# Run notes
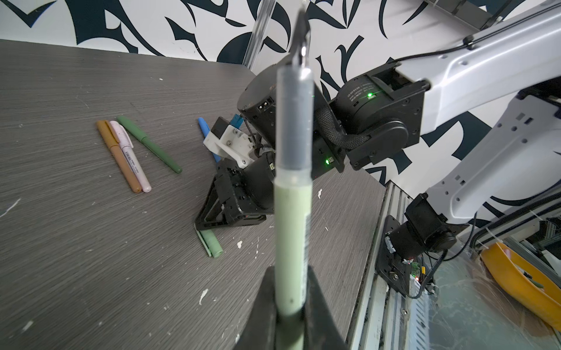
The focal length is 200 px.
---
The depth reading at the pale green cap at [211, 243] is 265 mm.
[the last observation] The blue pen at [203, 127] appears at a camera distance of 413 mm.
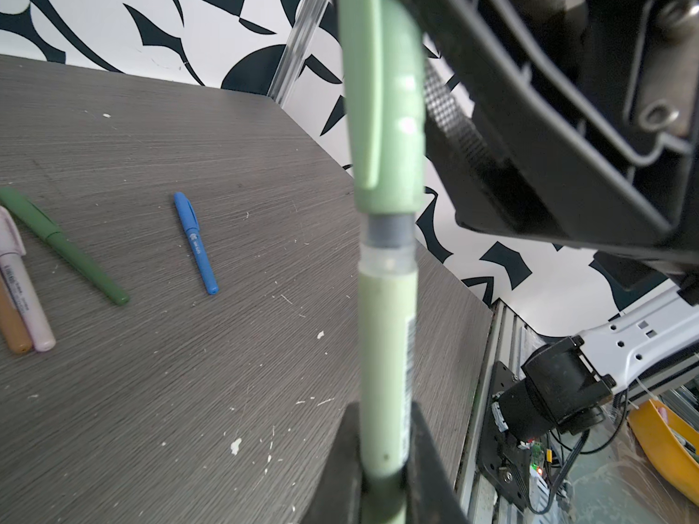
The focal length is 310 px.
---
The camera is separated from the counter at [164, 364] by 277 mm.
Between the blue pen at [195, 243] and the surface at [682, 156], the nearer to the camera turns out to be the surface at [682, 156].
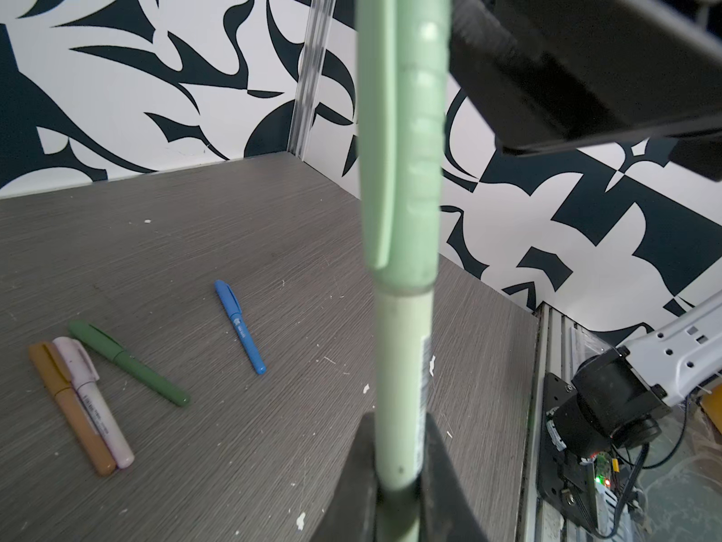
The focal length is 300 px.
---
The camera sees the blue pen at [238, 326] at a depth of 384 mm.
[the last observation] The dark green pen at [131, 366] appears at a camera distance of 321 mm.
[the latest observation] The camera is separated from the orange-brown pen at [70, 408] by 285 mm.
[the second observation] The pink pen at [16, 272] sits 257 mm from the camera.
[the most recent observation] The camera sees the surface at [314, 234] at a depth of 582 mm.
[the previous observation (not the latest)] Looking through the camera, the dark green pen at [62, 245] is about 286 mm away.
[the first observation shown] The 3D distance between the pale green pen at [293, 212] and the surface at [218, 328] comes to 235 mm.
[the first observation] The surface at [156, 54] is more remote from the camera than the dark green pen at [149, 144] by 248 mm.
